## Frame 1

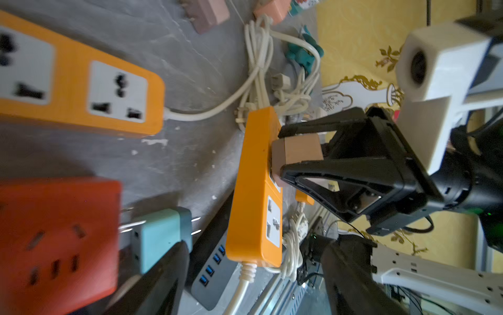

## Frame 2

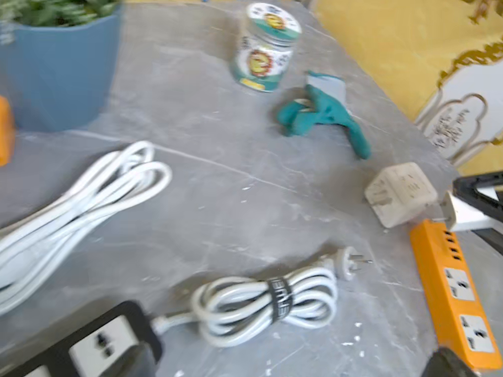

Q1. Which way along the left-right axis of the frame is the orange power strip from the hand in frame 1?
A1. left

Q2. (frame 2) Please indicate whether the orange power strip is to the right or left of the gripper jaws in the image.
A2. right

